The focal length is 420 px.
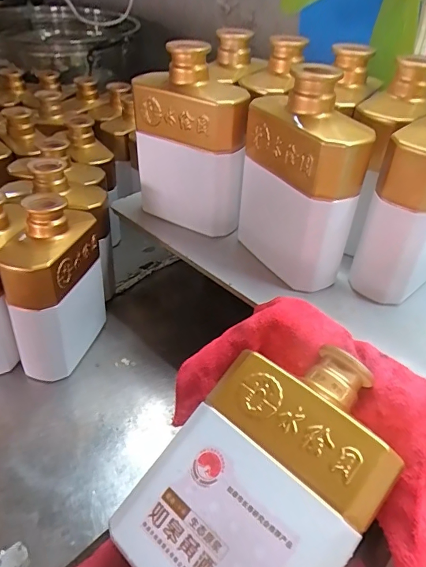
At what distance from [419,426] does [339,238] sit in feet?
0.505

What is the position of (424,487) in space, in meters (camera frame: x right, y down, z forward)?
(0.119, 0.115, 0.236)

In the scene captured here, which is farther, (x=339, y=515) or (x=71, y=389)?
(x=71, y=389)

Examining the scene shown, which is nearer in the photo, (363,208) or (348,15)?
(363,208)

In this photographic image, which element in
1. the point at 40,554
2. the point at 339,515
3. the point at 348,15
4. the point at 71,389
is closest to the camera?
the point at 339,515

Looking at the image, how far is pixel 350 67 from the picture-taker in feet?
1.228

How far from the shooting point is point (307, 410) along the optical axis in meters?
0.238

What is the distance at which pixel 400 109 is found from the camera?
360mm

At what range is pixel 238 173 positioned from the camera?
383mm

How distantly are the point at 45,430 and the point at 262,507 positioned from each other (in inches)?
9.02

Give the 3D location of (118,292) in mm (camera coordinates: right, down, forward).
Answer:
(-119, 11, 527)

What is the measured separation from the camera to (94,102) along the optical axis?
652 millimetres

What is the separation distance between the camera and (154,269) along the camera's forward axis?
573 millimetres

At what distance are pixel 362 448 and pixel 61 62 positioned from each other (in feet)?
2.342

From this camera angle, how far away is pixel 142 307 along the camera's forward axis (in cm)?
51.2

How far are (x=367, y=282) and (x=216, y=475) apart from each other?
0.210 meters

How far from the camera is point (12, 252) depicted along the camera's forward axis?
0.359 m

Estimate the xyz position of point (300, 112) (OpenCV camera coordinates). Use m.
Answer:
(0.065, -0.127, 0.313)

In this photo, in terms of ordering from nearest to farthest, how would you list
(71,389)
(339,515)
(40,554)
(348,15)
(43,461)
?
(339,515), (40,554), (43,461), (71,389), (348,15)

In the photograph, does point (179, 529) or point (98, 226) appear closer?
point (179, 529)

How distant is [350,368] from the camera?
259mm

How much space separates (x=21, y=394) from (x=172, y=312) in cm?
18.5

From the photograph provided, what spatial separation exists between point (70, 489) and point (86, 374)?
116 mm
